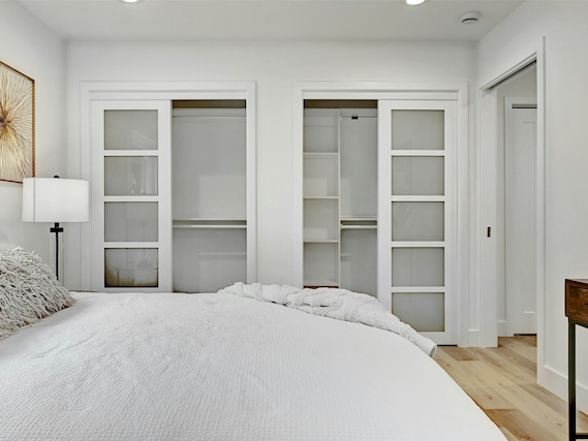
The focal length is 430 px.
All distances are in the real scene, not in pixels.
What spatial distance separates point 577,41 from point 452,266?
1975 millimetres

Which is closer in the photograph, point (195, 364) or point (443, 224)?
point (195, 364)

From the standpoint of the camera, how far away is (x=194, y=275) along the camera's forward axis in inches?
186

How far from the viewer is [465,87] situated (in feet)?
12.5

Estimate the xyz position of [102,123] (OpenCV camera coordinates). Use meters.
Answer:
(-1.67, -0.85, 3.71)

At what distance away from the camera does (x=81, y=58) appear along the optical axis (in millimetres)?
3660

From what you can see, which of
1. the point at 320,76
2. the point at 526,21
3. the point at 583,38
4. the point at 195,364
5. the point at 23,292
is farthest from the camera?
the point at 320,76

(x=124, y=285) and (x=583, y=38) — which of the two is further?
(x=124, y=285)

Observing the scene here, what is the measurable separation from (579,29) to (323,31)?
5.78ft

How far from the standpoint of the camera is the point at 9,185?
285 cm

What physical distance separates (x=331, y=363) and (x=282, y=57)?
3176 millimetres

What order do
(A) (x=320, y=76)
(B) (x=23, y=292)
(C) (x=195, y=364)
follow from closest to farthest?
1. (C) (x=195, y=364)
2. (B) (x=23, y=292)
3. (A) (x=320, y=76)

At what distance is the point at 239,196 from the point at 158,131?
4.05 ft

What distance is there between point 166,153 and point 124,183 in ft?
1.53

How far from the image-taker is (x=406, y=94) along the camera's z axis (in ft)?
12.5

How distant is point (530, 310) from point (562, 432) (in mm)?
2215

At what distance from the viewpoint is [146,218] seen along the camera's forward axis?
378 cm

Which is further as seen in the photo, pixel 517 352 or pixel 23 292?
pixel 517 352

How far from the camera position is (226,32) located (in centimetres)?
351

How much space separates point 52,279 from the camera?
1704mm

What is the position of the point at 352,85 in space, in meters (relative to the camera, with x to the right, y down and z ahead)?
(0.51, -1.17, 3.74)

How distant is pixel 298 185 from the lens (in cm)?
375

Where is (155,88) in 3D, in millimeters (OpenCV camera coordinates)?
(-1194, -1140, 3670)
